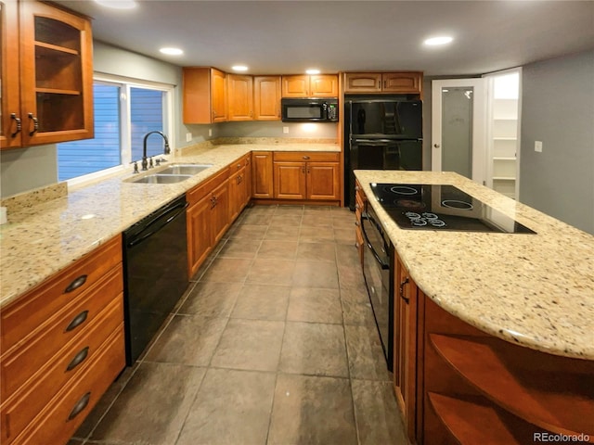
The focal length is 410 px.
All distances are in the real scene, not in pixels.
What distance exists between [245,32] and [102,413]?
2613 millimetres

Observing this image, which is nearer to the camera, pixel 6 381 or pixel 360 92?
pixel 6 381

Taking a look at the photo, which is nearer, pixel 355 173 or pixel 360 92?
pixel 355 173

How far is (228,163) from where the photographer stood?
4.37 meters

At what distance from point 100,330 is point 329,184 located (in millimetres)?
4442

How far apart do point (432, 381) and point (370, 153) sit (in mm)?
4468

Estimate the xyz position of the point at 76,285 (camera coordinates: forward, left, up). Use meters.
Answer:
(1.58, 0.85, -0.24)

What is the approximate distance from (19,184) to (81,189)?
2.11 feet

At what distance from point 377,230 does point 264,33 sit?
5.85 ft

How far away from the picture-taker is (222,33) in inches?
121

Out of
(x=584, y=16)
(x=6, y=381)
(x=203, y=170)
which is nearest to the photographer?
(x=6, y=381)

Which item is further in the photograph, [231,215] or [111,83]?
[231,215]

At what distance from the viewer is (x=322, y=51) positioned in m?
3.89

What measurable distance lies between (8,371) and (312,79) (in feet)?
17.9

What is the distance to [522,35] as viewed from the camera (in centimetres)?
325

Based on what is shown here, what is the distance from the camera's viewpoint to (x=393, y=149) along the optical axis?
5.62 m

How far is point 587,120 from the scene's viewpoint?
4094 millimetres

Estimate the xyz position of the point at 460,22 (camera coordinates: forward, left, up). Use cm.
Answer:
(278, -111, 135)

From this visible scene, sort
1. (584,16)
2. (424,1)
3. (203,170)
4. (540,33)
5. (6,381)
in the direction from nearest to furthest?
(6,381) < (424,1) < (584,16) < (540,33) < (203,170)

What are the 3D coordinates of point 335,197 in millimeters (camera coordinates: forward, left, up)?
(5977, -559, 371)

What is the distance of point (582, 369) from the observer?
1233 millimetres

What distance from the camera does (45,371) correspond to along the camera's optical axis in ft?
4.63

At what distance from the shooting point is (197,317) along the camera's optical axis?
2773 mm
